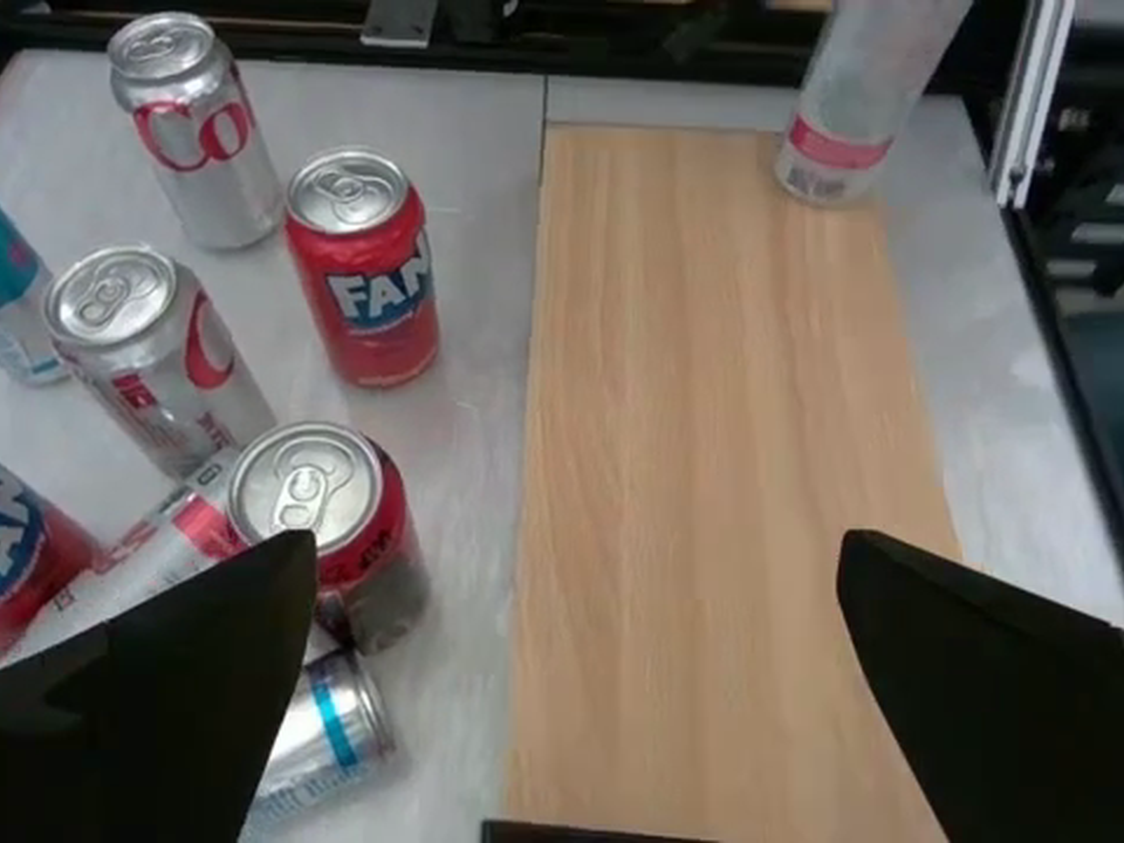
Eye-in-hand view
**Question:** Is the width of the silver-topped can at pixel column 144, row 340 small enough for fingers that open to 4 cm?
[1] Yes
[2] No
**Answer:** 2

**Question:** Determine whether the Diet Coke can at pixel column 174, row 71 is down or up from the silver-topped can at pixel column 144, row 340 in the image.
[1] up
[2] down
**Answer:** 1

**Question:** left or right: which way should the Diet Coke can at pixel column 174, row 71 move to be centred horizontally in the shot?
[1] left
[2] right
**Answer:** 2

